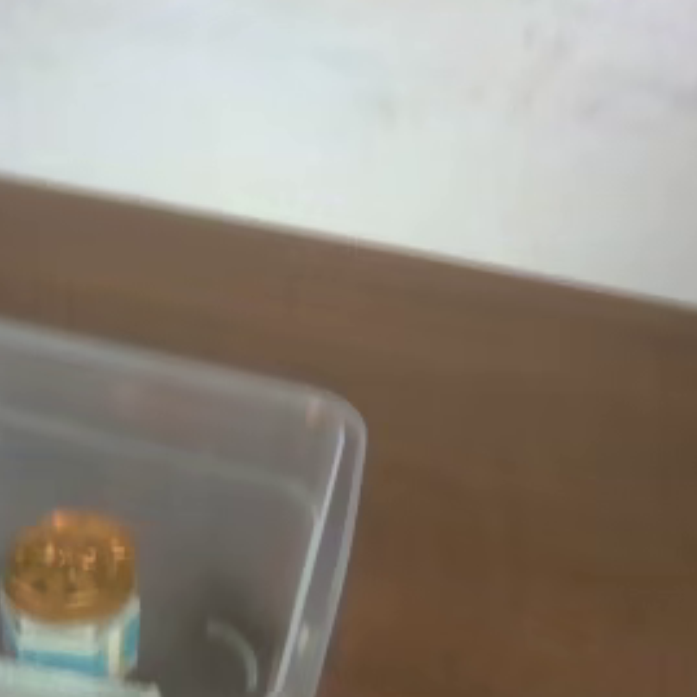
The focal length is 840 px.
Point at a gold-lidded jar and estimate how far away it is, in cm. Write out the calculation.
Pixel: (71, 571)
Opposite edges: (1, 593), (136, 593)
Size in pixels = 136 - 1 = 135 px
True size ≈ 4.0 cm
Distance from the camera = focal length * true size / size in pixels = 840 * 4.0 / 135 = 24.9 cm
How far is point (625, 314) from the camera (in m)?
0.57
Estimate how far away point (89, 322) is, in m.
0.48
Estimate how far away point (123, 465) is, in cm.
29.0
